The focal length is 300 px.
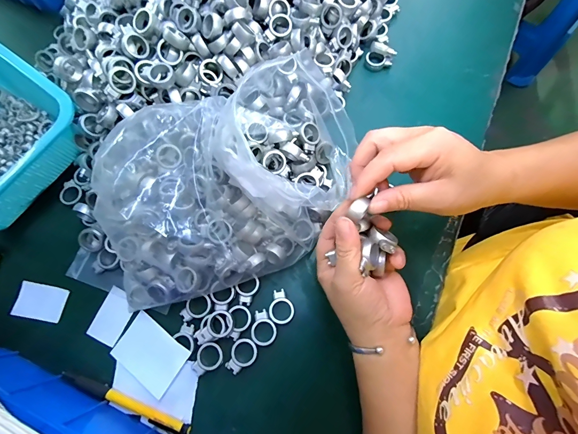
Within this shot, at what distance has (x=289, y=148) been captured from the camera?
1.051ft

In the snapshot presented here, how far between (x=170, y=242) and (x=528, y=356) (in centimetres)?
29.9

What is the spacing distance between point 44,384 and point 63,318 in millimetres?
66

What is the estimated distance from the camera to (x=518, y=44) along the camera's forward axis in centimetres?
107.9

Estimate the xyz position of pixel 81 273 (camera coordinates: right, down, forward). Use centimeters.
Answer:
(-23.0, 6.3, 33.7)

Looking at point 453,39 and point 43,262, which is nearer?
point 43,262

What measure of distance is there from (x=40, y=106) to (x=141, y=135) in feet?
0.588

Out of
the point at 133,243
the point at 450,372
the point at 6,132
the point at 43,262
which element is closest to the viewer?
the point at 450,372

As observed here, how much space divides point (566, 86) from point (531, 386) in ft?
4.528

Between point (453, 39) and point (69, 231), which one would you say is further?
point (453, 39)

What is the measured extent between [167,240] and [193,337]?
0.335 feet

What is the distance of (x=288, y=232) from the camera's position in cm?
31.8

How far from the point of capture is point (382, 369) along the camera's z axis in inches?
9.65

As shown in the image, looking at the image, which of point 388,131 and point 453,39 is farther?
point 453,39

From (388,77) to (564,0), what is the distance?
1009 millimetres

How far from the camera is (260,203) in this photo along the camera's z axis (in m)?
0.316

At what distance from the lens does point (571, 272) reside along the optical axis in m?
0.189

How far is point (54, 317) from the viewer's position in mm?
326

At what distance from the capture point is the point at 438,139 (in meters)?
0.223

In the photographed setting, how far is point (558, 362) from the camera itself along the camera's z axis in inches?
6.37

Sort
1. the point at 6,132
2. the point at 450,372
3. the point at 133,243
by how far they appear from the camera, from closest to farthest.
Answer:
the point at 450,372, the point at 133,243, the point at 6,132

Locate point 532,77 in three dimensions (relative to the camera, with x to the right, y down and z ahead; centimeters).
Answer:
(90.3, -51.7, 112.7)

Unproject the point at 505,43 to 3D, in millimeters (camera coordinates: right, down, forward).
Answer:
(282, -227, 397)
